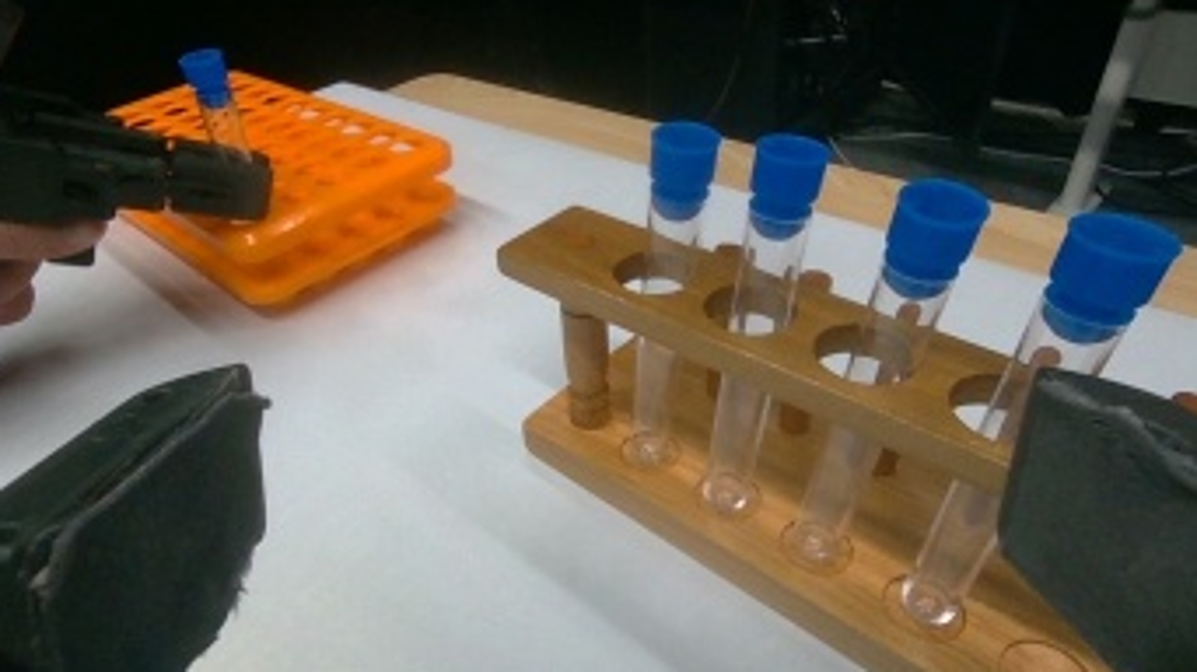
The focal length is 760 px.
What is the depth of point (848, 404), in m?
0.161
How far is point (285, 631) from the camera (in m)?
0.227
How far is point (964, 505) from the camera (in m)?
0.168
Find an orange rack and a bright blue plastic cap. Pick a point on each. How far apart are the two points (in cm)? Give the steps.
Orange rack: at (358, 194), depth ≈ 35.6 cm
Bright blue plastic cap: at (1118, 253), depth ≈ 12.4 cm
Offset across the image ≈ 19.2 cm
Depth offset = 35.6 − 12.4 = 23.2 cm
Straight-line distance = √(offset across the image² + depth offset²) = √(19.2² + 23.2²) = 30.1 cm
